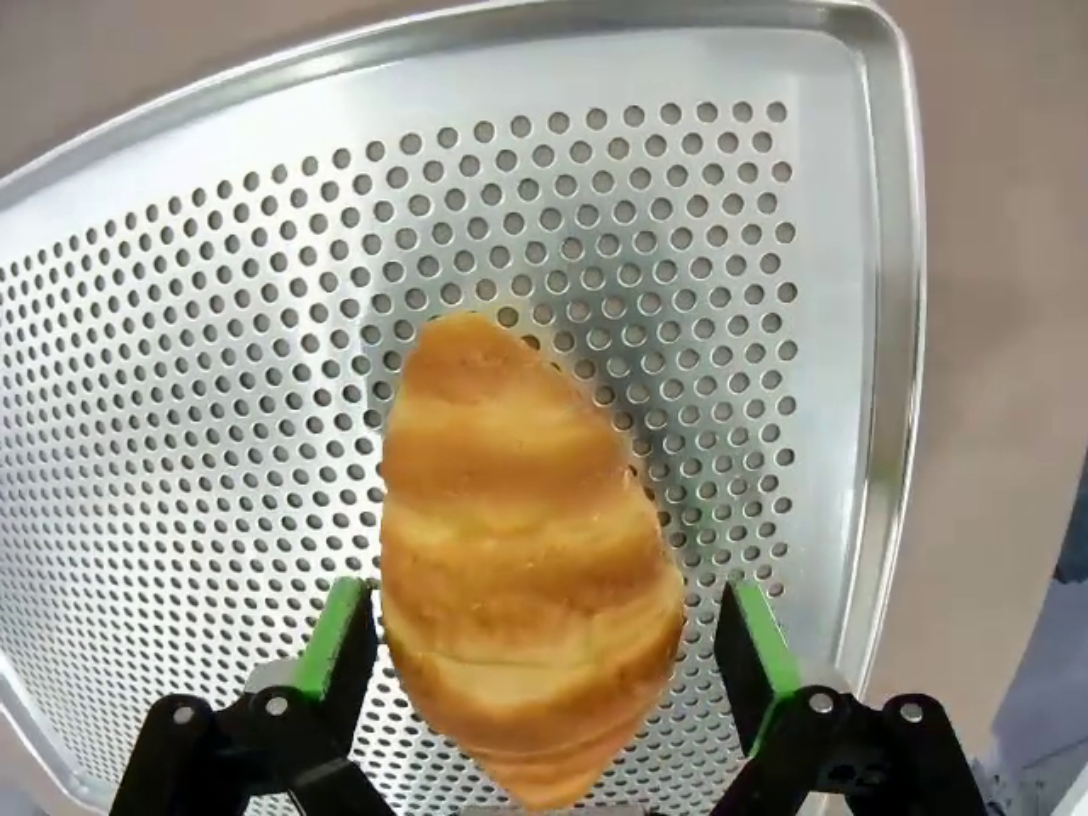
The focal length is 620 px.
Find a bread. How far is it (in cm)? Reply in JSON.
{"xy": [512, 509], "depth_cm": 11.4}
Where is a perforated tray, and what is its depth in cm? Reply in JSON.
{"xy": [169, 340], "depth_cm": 14.4}
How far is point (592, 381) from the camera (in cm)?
14.3
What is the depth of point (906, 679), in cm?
17.7
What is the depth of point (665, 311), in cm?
13.6
